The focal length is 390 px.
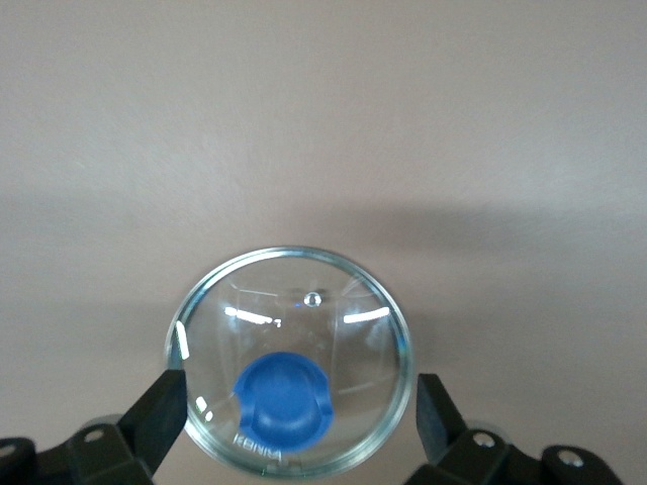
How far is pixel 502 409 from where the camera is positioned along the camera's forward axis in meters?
0.29

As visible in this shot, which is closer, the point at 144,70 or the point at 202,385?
the point at 144,70

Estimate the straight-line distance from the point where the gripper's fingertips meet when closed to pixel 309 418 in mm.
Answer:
73

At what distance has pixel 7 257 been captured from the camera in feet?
0.86

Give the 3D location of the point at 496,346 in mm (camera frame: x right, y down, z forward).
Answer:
(122, 71, 280)

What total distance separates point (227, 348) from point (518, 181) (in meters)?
0.23

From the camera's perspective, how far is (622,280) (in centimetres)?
27.6

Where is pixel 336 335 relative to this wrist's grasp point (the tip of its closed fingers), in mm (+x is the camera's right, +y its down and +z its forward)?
(17, 0, 111)

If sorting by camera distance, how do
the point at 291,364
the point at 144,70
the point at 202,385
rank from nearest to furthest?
1. the point at 291,364
2. the point at 144,70
3. the point at 202,385

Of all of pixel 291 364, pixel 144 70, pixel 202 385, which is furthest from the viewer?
pixel 202 385

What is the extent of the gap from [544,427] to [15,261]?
1.294 feet

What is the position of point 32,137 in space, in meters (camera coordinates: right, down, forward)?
(-0.192, -0.071, 0.254)

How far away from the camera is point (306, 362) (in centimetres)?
22.2

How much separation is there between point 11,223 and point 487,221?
0.32 metres

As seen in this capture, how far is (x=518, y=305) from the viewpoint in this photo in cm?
27.6

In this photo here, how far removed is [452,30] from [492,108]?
5.7 centimetres

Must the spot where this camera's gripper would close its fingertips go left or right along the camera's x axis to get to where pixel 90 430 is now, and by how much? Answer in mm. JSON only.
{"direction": "left", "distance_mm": 54}

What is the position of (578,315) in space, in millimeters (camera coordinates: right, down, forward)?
(181, 49, 279)

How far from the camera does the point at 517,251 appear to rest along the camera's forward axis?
27.2 centimetres

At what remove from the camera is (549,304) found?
0.909ft

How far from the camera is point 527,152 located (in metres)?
0.26

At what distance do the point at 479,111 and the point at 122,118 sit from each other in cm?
23.5

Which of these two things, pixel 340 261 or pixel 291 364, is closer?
pixel 291 364

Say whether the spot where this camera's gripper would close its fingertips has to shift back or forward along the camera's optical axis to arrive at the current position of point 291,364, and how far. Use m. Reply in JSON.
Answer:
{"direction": "forward", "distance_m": 0.056}

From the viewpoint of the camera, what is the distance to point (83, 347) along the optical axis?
0.894ft

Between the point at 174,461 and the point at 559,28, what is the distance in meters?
0.40
